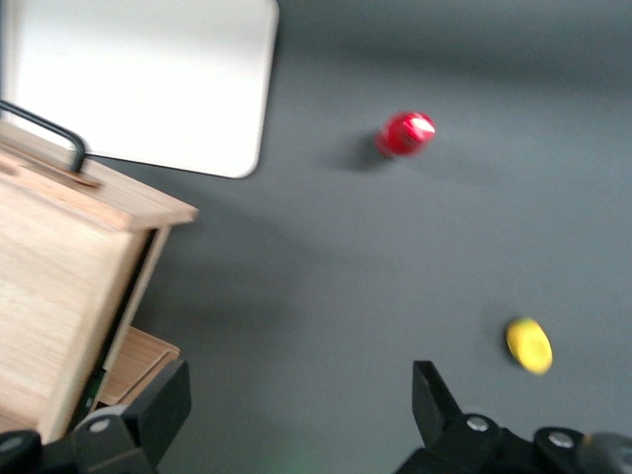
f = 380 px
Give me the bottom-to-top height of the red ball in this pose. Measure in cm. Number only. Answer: 16.7
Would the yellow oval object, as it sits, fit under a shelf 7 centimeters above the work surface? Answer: yes
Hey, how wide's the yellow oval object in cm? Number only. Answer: 5.7
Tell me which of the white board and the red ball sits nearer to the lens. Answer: red ball
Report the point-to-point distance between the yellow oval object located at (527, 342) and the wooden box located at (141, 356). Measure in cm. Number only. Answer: 58.7
